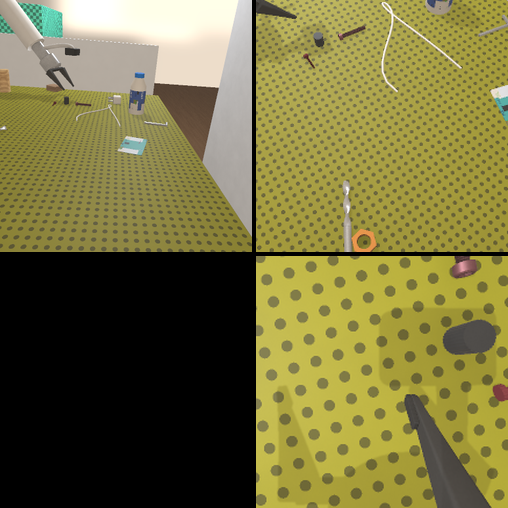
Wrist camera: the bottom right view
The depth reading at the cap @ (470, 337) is 14 cm.
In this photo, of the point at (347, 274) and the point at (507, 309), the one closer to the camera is the point at (347, 274).
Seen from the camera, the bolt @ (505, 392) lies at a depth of 16 cm.
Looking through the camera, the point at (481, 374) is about 17 cm away.
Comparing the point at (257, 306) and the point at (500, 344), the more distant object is the point at (500, 344).
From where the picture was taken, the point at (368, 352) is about 15 cm away.
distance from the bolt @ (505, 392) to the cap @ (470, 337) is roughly 4 cm
